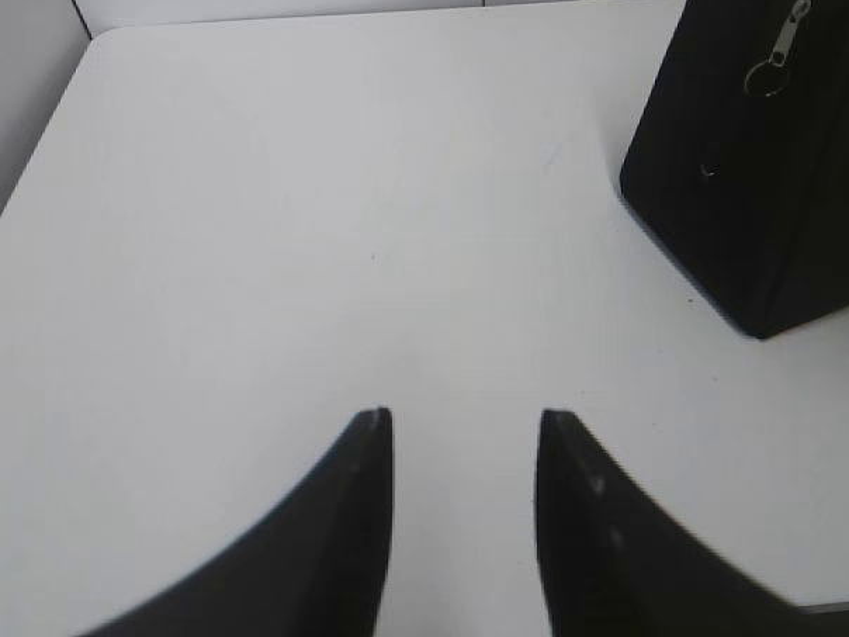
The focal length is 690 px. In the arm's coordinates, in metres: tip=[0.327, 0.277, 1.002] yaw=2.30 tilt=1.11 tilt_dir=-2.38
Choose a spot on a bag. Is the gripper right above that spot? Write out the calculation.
Bag: at (775, 144)
Where the gripper would land: below the picture
Offset right in the picture ≈ 0.155 m
Offset up in the picture ≈ 0.240 m
Picture right, in the arm's axes = (cos(yaw), sin(yaw)) = (cos(2.30), sin(2.30)) = (-0.666, 0.746)
Picture up, in the arm's axes = (-sin(yaw), cos(yaw)) = (-0.746, -0.666)
Move = offset right · picture right + offset up · picture up = 0.155 · (-0.666, 0.746) + 0.240 · (-0.746, -0.666) = (-0.282, -0.044) m
Target = tip + move = (0.327, 0.277) + (-0.282, -0.044) = (0.045, 0.233) m
Length of the move = √((-0.282)² + (-0.044)²) = 0.285 m
Lined up (within 0.02 m)? 0.285 ≥ 0.02, so no
